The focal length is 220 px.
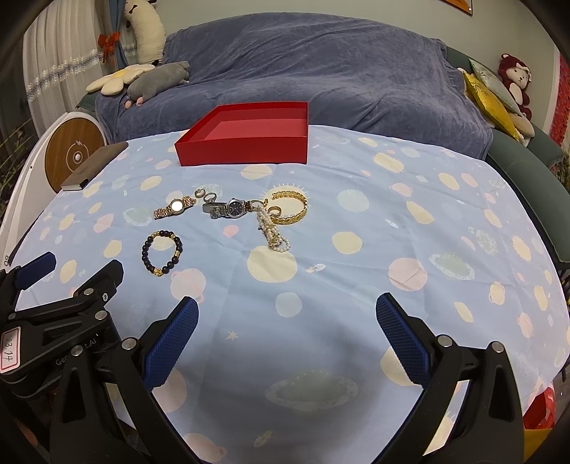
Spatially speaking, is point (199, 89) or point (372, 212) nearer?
point (372, 212)

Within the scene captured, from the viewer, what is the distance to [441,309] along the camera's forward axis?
178 mm

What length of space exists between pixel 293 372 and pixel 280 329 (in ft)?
0.133

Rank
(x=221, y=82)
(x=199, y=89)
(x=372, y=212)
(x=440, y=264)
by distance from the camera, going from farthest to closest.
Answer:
(x=221, y=82) → (x=199, y=89) → (x=372, y=212) → (x=440, y=264)

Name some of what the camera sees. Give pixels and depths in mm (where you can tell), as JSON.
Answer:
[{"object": "empty red box", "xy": [246, 153], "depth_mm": 349}, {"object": "gold watch", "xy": [175, 207], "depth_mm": 281}, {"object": "dark bead bracelet", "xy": [162, 254]}, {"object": "pearl bracelet", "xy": [271, 232]}, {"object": "silver watch", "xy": [228, 208], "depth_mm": 271}, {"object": "gold bangle", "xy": [290, 207]}]

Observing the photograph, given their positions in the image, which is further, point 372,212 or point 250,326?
point 372,212

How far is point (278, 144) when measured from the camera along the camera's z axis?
33.3 cm

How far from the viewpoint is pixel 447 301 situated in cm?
18.2

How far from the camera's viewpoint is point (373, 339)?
0.550 feet

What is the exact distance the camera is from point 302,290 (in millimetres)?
204

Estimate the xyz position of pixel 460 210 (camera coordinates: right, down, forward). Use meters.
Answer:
(0.297, -0.037, 0.283)

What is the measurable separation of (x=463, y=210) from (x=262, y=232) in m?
0.336

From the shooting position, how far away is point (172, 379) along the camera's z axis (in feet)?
0.463

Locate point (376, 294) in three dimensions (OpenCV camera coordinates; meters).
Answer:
(0.090, 0.062, 0.197)

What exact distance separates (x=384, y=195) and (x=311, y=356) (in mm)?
247

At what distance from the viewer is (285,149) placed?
339mm

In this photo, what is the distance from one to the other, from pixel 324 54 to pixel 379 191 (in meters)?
1.130

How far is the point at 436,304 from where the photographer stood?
18.2 cm
